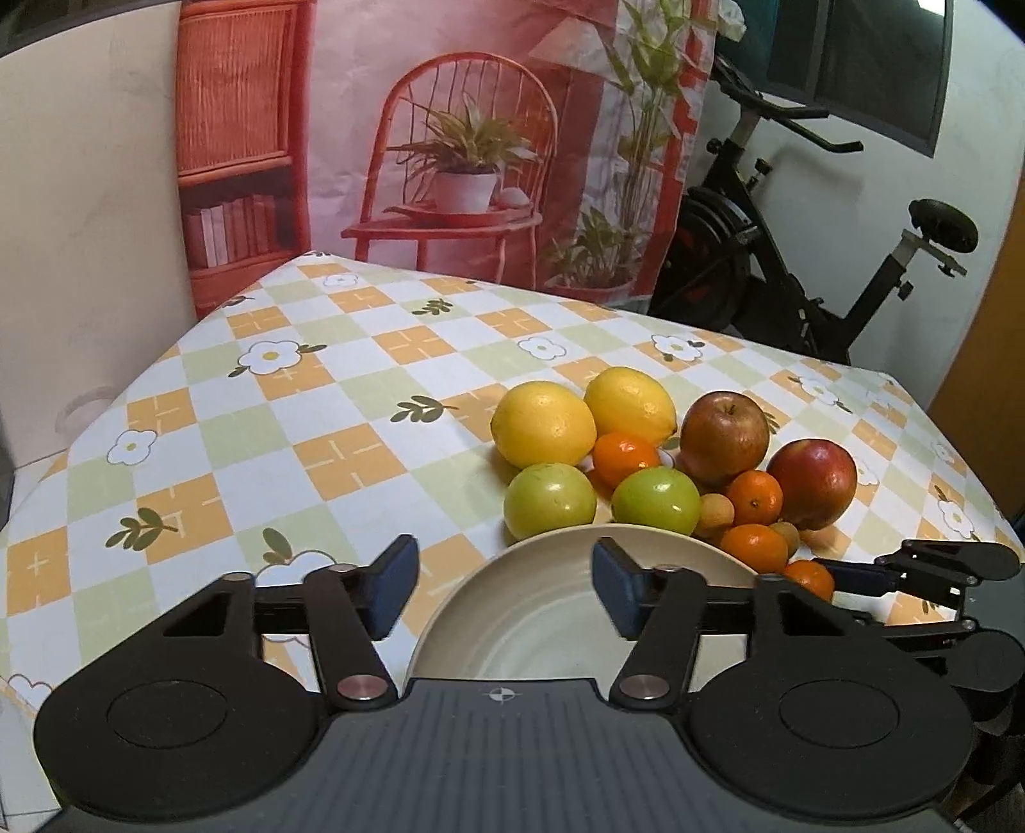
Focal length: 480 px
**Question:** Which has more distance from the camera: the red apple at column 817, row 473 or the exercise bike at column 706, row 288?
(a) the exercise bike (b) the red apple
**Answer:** a

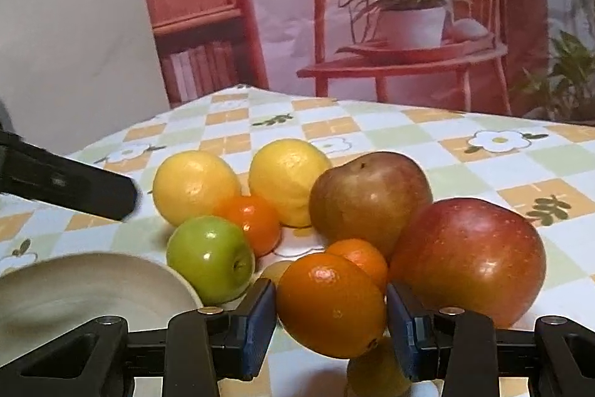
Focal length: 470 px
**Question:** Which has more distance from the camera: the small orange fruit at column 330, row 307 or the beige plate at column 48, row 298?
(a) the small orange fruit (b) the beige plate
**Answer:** b

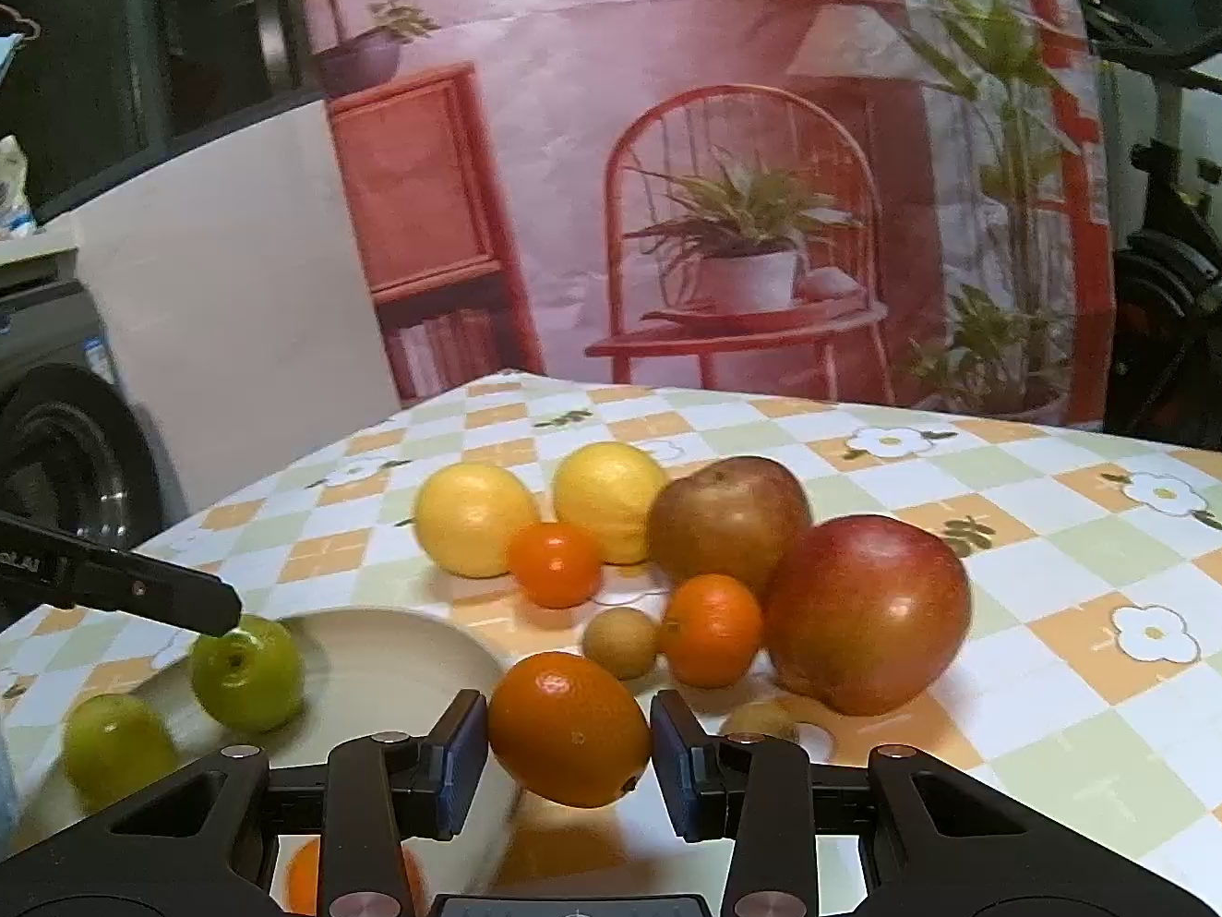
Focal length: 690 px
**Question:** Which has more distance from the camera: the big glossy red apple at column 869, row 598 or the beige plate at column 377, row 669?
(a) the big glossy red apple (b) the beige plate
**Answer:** b

